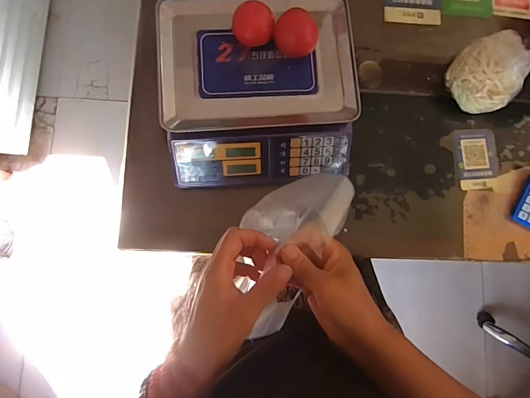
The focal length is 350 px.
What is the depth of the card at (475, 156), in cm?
71.6
